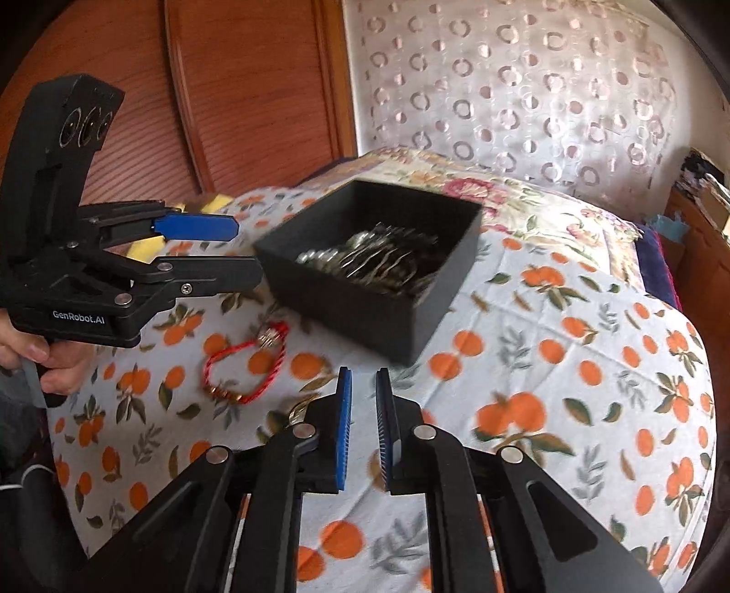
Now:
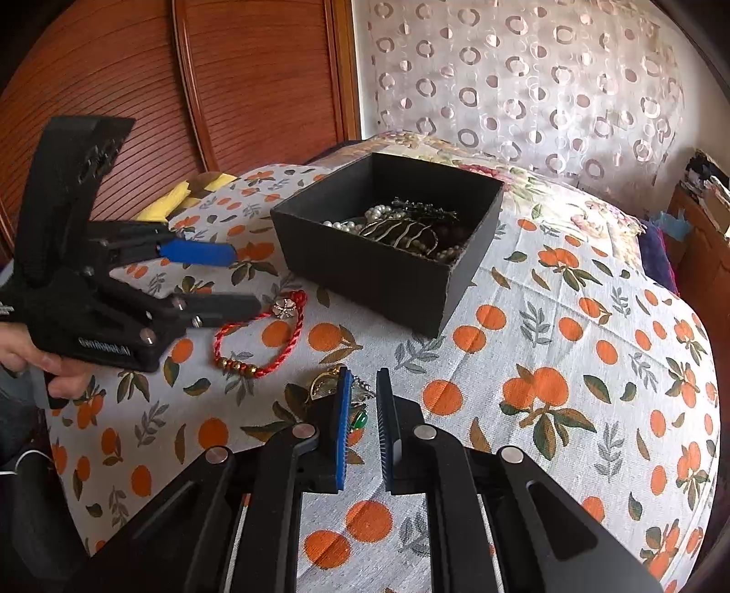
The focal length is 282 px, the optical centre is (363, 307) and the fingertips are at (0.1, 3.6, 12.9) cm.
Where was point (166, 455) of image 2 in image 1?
[161, 473]
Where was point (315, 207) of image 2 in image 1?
[298, 238]
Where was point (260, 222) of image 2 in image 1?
[249, 250]
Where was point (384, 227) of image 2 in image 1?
[364, 255]
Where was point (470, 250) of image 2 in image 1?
[443, 277]
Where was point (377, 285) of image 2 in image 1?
[351, 317]
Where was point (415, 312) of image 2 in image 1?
[391, 341]
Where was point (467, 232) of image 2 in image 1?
[442, 260]
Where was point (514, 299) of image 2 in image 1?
[494, 323]
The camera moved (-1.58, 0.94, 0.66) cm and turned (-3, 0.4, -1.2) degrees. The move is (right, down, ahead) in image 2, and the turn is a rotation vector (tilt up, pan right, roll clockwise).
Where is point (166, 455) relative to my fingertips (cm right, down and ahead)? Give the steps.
Same point in image 1: (161, 473)
Lens distortion: too large to triangulate
Depth by eye: about 12.1 cm
Right of the camera: about -11.9 cm
Down from the camera: about 8.9 cm
Offset = (right, down, depth) - fingertips = (-11.9, 8.9, 12.1) - (0.1, 3.6, 12.9) = (-12.0, 5.3, -0.8) cm
Would closing now pinch that exact spot? no
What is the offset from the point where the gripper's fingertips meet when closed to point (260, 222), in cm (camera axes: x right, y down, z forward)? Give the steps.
Same point in image 1: (249, 250)
Lens distortion: small
Without the rotation = (249, 250) rotated by (3, -0.4, 1.2) degrees = (247, 232)
Shift in x = 247 - 260 = -13 px
Pixels from centre = 247 - 363 = -116 px
Depth = (focal length * move right - pixels from centre * move ahead) / shift = (282 * (-1.58) - (-116) * 0.66) / (-13) = (-445.56 - (-76.56)) / (-13) = -369 / (-13) = 28.4 cm
Right of the camera: about -11.3 cm
Down from the camera: about -9.4 cm
Offset = (right, down, depth) - fingertips = (-11.3, -9.4, 28.4) - (0.1, 3.6, 12.9) = (-11.4, -13.0, 15.5) cm
Would closing now pinch that exact spot? no
